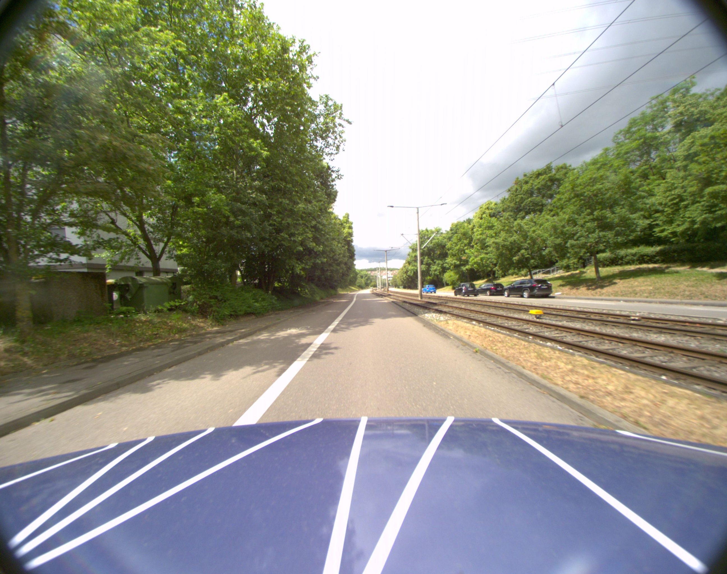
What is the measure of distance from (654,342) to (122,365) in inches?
498

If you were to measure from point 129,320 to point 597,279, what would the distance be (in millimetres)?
30293

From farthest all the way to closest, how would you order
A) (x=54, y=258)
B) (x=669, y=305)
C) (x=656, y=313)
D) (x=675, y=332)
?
(x=669, y=305)
(x=656, y=313)
(x=675, y=332)
(x=54, y=258)

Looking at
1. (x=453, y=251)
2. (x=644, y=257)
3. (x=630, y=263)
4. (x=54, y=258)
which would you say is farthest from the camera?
(x=453, y=251)

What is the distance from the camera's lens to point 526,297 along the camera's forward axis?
2178 centimetres

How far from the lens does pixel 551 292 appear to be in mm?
20836

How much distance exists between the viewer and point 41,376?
4940 millimetres

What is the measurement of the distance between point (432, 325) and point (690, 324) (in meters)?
7.88

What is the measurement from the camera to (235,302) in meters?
12.1

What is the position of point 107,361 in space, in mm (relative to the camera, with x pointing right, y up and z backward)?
(-6118, -1709, -6063)

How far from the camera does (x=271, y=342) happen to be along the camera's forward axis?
8.27m

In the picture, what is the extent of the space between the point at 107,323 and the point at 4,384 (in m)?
3.02

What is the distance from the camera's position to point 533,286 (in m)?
21.0

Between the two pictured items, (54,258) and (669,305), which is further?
(669,305)

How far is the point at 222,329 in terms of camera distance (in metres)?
10.5

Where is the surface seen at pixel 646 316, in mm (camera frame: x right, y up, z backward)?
(10581, -981, -9607)

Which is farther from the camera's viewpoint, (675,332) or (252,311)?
(252,311)

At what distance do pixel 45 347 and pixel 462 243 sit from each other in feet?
151

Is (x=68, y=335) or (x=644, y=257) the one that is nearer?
(x=68, y=335)

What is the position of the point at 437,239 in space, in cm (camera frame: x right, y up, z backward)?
(1588, 1108, -5625)

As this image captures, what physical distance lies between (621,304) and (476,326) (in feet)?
38.0

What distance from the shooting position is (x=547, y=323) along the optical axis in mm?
9804

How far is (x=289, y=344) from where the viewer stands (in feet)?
25.7
